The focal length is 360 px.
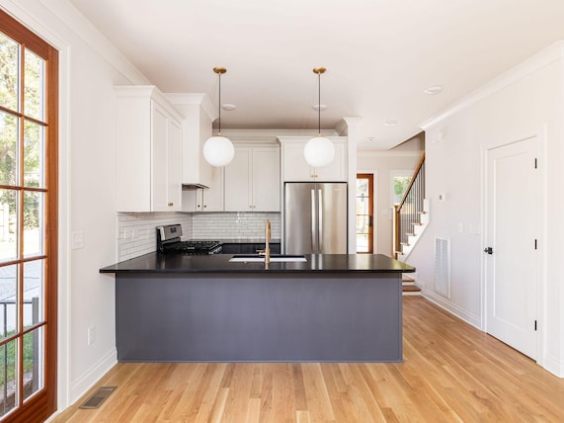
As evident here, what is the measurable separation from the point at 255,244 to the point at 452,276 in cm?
268

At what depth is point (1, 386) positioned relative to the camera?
6.25 feet

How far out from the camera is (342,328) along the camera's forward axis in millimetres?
3110

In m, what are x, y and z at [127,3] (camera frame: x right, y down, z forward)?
(-1.00, -1.35, 2.32)

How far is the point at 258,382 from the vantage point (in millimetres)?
2740

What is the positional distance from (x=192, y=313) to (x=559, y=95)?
3.57 metres

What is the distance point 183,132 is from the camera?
4.08 meters

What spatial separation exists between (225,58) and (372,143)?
442 cm

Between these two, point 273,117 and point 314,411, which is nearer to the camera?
point 314,411

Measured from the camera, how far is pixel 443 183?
4918mm

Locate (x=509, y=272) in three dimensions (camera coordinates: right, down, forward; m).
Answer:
(2.26, 0.60, 3.53)

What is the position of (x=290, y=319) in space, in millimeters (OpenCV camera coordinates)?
(78, 943, 3107)

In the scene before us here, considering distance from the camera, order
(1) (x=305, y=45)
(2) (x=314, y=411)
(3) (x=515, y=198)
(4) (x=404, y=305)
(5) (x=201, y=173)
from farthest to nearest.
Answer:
(4) (x=404, y=305) → (5) (x=201, y=173) → (3) (x=515, y=198) → (1) (x=305, y=45) → (2) (x=314, y=411)

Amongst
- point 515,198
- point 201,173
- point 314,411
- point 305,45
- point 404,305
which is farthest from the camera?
point 404,305

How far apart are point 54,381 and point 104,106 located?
79.4 inches

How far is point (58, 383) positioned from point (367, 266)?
235cm

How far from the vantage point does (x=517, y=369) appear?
3004 millimetres

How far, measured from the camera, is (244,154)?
209 inches

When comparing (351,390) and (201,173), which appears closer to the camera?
(351,390)

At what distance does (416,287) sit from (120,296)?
4499 millimetres

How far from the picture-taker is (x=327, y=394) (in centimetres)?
256

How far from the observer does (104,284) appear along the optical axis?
2.89m

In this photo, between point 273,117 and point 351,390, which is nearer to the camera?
point 351,390
